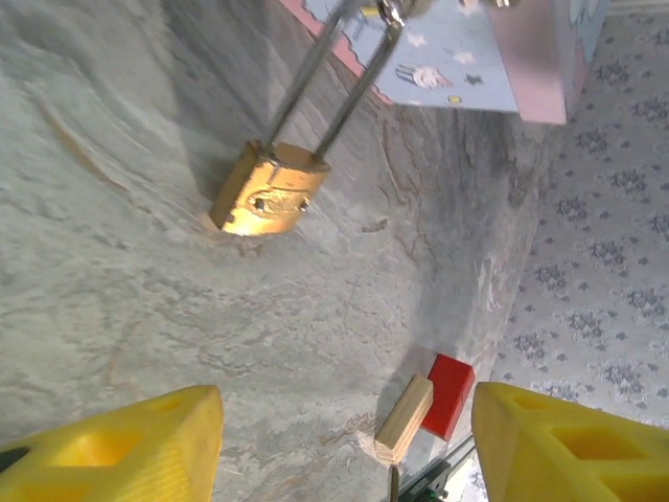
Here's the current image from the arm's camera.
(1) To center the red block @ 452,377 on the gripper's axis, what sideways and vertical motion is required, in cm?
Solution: right: 8.9 centimeters and down: 16.7 centimeters
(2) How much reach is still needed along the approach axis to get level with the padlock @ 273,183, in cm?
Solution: 3.8 centimeters
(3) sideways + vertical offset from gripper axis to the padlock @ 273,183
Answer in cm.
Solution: left: 2.0 centimeters and up: 4.1 centimeters
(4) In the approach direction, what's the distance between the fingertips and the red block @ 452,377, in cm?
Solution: 19.2 centimeters
